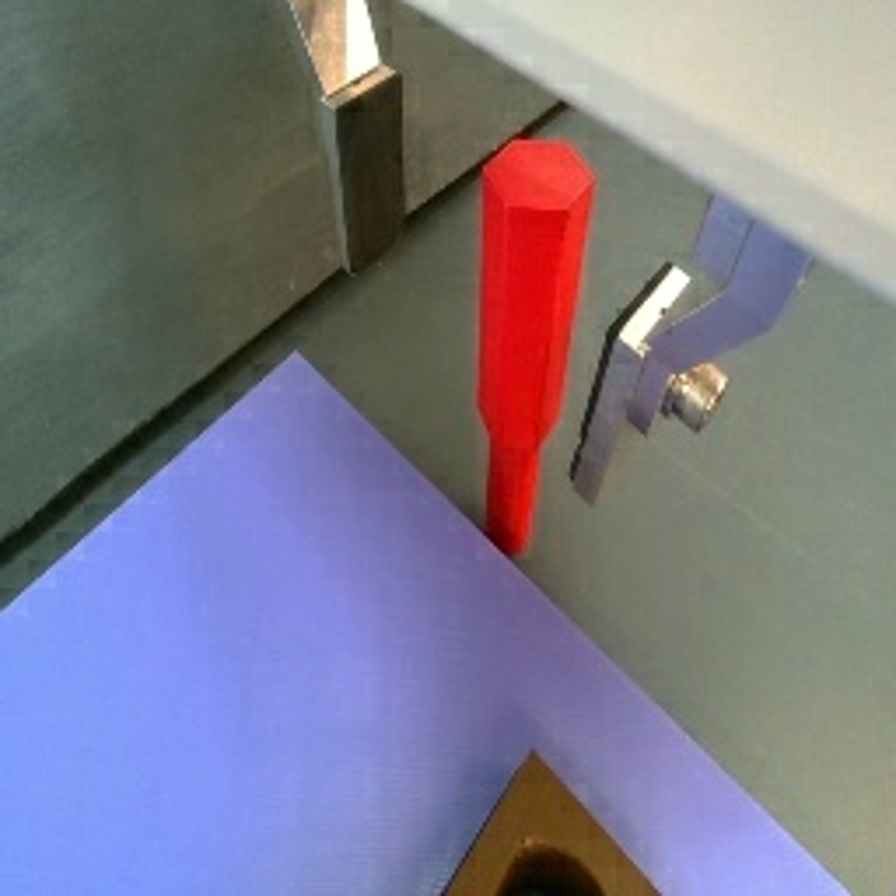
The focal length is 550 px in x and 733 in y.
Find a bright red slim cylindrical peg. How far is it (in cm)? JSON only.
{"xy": [537, 194], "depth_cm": 10.8}
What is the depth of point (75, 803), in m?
0.10
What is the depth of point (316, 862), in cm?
9.4
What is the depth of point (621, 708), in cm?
10.5
